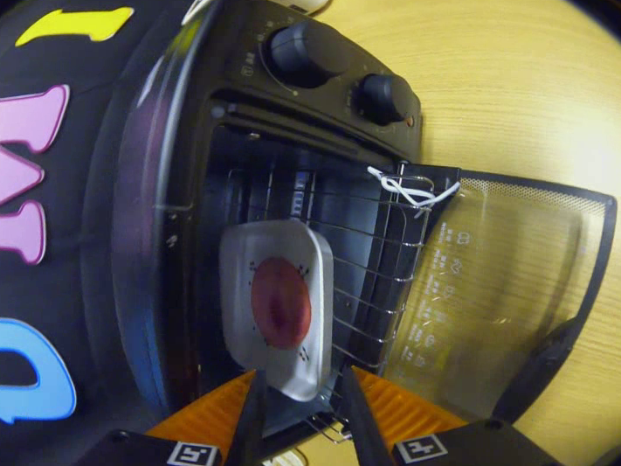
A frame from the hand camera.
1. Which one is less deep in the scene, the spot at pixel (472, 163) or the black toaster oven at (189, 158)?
The black toaster oven at (189, 158) is closer to the camera.
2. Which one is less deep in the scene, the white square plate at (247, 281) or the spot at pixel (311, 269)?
The spot at pixel (311, 269) is closer to the camera.
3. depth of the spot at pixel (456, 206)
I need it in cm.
The spot at pixel (456, 206) sits about 19.9 centimeters away.
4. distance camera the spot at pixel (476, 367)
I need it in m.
Maybe 0.177 meters.
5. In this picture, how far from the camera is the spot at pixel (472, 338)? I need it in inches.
It's roughly 7.2 inches from the lens.
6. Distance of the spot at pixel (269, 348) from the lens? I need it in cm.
Approximately 20.7 centimeters.
